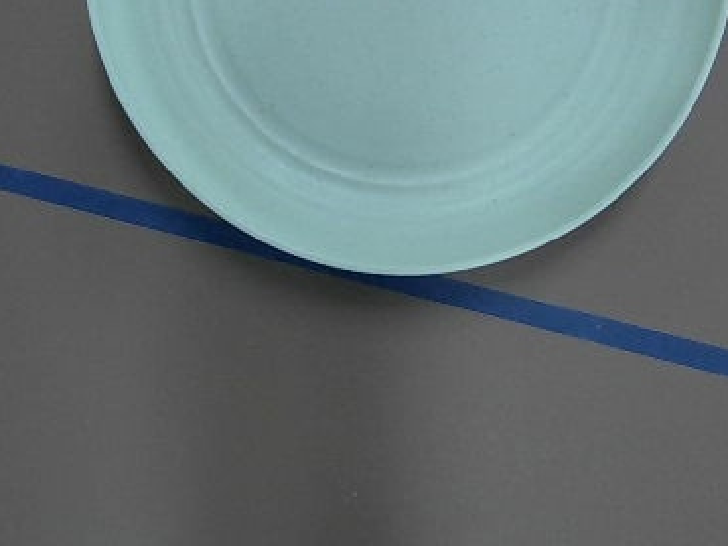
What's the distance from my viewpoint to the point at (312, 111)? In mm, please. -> I'd estimate 341mm.
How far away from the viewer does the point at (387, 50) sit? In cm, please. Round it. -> Its depth is about 34cm.
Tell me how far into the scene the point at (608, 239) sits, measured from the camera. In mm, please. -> Roughly 347mm from the viewpoint.
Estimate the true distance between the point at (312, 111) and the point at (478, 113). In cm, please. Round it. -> My estimate is 6cm.
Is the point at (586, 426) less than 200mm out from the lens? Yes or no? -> no
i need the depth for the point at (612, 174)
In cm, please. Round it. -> 32cm or so.
